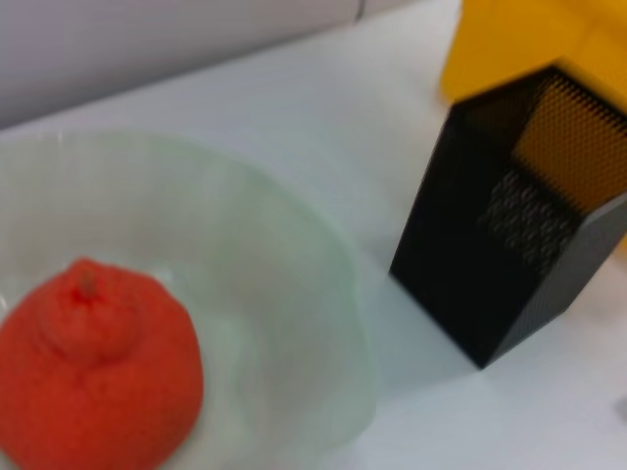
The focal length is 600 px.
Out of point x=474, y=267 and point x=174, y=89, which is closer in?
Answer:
point x=474, y=267
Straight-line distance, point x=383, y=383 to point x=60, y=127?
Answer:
25.2 cm
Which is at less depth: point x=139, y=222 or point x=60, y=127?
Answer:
point x=139, y=222
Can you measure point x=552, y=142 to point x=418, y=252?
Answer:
8.7 cm
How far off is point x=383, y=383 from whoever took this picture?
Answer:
29.1 cm
